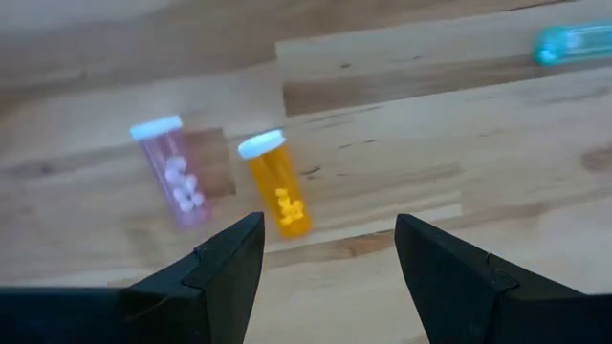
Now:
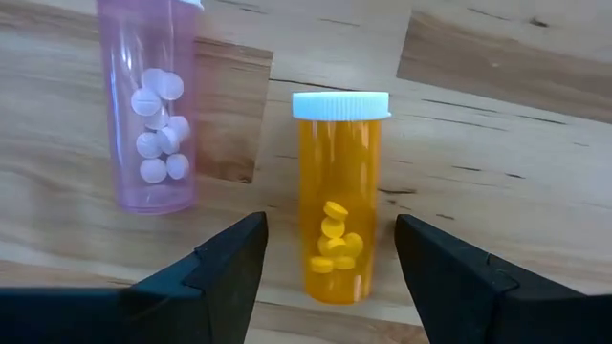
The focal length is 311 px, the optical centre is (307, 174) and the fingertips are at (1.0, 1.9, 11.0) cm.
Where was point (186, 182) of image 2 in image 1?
[204, 205]
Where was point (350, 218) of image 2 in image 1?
[290, 193]
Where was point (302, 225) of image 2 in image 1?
[267, 205]
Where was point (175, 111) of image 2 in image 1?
[187, 173]
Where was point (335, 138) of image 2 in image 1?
[264, 161]
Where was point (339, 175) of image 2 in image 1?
[274, 175]
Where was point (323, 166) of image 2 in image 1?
[265, 174]
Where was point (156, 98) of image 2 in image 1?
[176, 171]
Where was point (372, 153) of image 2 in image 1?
[285, 160]
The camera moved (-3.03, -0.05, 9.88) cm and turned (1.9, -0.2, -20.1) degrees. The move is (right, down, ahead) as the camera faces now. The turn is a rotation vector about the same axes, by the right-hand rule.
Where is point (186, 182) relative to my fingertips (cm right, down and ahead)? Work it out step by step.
In image 1: (204, 205)
Lens distortion: small
With the camera's turn undone = (204, 205) rotated by (-1.9, 0.2, 20.1) degrees = (199, 178)
Parallax in x = 199 - 186 = 13 px
Pixels from centre = 199 - 307 = -108 px
Depth = (focal length * move right - pixels from centre * move ahead) / parallax = (311 * (-3.03) - (-108) * 9.88) / 13 = (-942.33 - (-1067.04)) / 13 = 124.71 / 13 = 9.6 cm
Right of the camera = (x - centre x) * depth / focal length = (186 - 307) * 9.6 / 311 = -3.7 cm
Down from the camera = (y - centre y) * depth / focal length = (182 - 174) * 9.6 / 311 = 0.2 cm
Offset = (right, down, depth) - fingertips = (-3.7, 0.2, 9.6) - (1.0, 1.9, 11.0) = (-4.7, -1.7, -1.4) cm
Would closing now pinch that exact spot? no
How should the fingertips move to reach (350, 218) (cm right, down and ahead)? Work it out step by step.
In image 1: (290, 193)
Lens distortion: small
With the camera's turn undone = (290, 193) rotated by (-1.9, 0.2, 20.1) degrees = (284, 196)
Parallax in x = 284 - 350 = -66 px
Pixels from centre = 284 - 307 = -23 px
Depth = (focal length * move right - pixels from centre * move ahead) / parallax = (311 * (-3.03) - (-23) * 9.88) / (-66) = (-942.33 - (-227.24)) / (-66) = -715.09 / (-66) = 10.8 cm
Right of the camera = (x - centre x) * depth / focal length = (350 - 307) * 10.8 / 311 = 1.5 cm
Down from the camera = (y - centre y) * depth / focal length = (218 - 174) * 10.8 / 311 = 1.5 cm
Offset = (right, down, depth) - fingertips = (1.5, 1.5, 10.8) - (1.0, 1.9, 11.0) = (0.5, -0.4, -0.2) cm
Would closing now pinch that exact spot? yes
